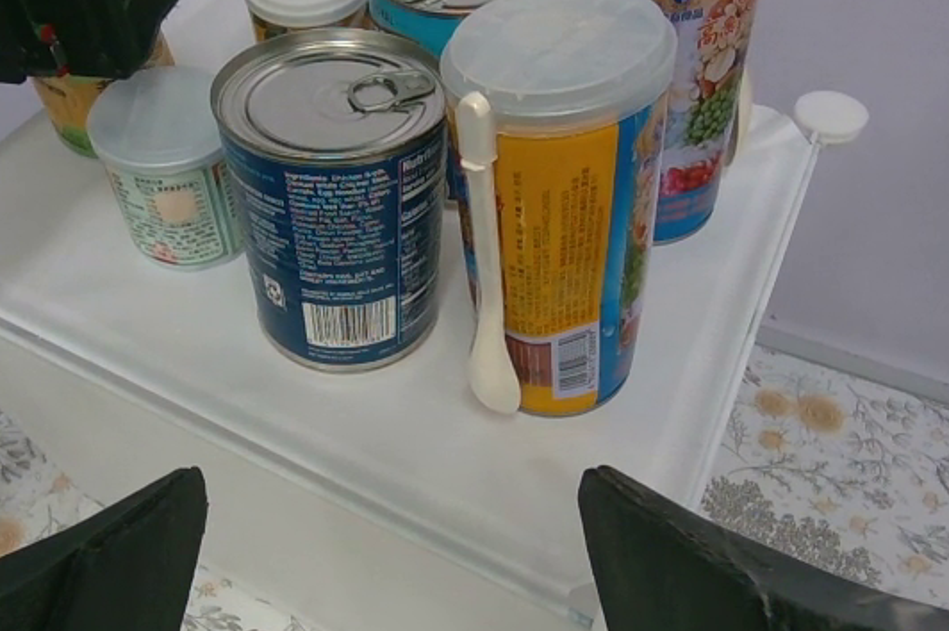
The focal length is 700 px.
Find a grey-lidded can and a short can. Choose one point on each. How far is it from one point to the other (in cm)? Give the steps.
Grey-lidded can: at (329, 114), depth ~ 24.4 cm
Short can: at (154, 134), depth ~ 29.8 cm
Offset across the image ~ 8.1 cm
Depth offset = 29.8 - 24.4 = 5.4 cm
Distance = sqrt(offset across the image**2 + depth offset**2) = sqrt(8.1**2 + 5.4**2) = 9.7 cm
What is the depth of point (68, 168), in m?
0.380
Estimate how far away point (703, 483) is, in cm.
26.0
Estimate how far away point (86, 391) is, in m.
0.324
